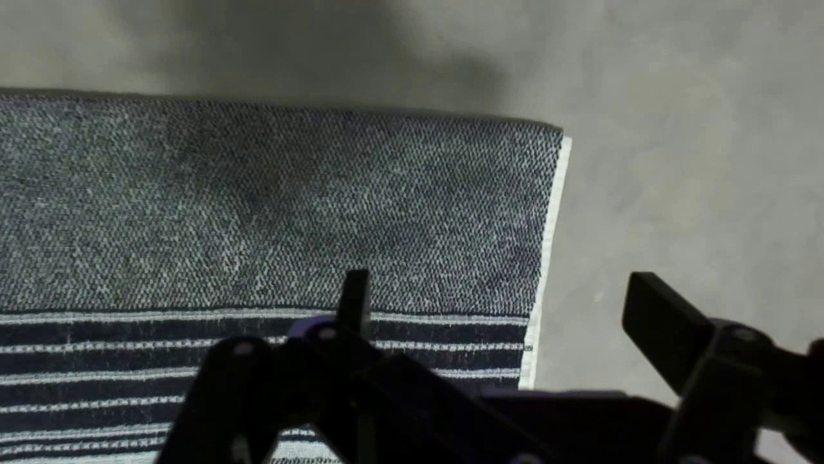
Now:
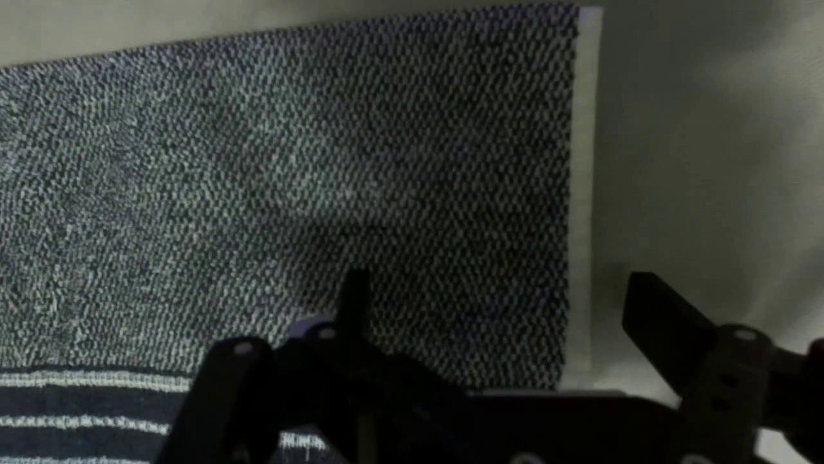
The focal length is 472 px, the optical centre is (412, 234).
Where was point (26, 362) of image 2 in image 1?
[210, 301]
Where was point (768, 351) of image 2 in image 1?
on the gripper
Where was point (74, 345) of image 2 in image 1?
[251, 290]
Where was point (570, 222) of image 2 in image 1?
[544, 233]
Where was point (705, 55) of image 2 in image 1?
[607, 158]
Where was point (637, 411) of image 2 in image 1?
on the gripper
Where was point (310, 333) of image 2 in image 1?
on the gripper
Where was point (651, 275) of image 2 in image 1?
on the gripper
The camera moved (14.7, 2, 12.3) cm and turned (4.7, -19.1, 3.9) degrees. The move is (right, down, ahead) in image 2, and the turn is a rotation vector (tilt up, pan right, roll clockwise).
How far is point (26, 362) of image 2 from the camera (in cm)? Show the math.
Same point in image 1: (210, 301)
Lens distortion: small
With the camera's turn undone = (210, 301) rotated by (-4.7, 19.1, -3.9) degrees = (383, 342)
Disparity in x = 383 - 26 = 357 px
Pixels from centre = 383 - 412 = -29 px
Depth = (focal length × move right - pixels from centre × move ahead) / disparity = (472 × 14.7 - (-29) × 12.3) / 357 = (6938.4 - (-356.7)) / 357 = 7295.1 / 357 = 20.4 cm
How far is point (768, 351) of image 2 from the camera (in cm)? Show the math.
Same point in image 1: it moves with the camera, so can't triangulate
Depth ≈ 11.0 cm
